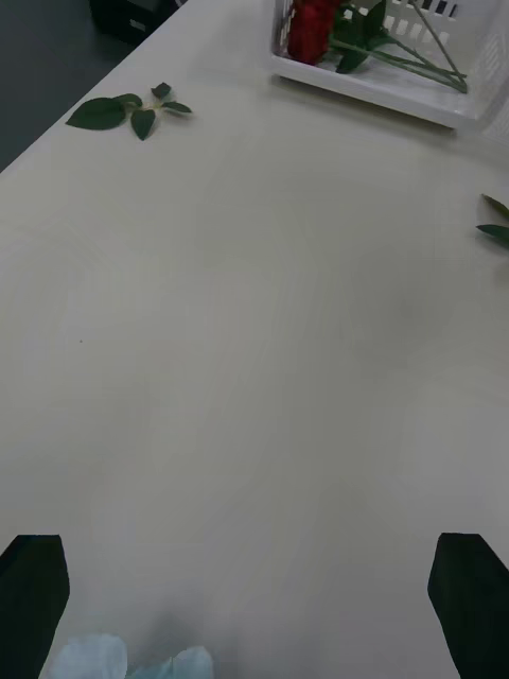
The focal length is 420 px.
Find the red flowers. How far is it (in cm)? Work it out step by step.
Position in the image: (312, 27)
Opposite edges: (290, 22), (329, 34)
Size in pixels = sqrt((329 - 290)^2 + (34 - 22)^2) = 41 px
Actual size ≈ 6.1 cm
Depth = focal length * actual size / size in pixels = 420 * 6.1 / 41 = 62.5 cm
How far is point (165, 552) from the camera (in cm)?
30.5
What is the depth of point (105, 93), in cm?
56.8
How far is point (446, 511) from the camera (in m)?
0.35
